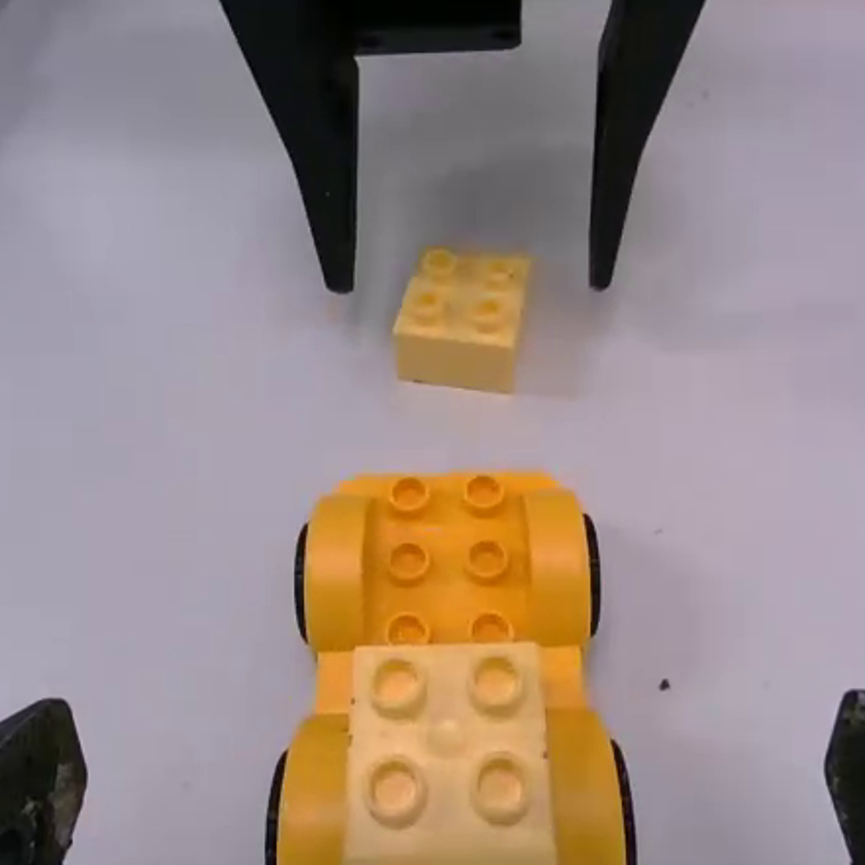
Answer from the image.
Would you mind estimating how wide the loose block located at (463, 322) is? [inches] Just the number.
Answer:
1.2
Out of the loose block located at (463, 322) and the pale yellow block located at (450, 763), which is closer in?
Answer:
pale yellow block
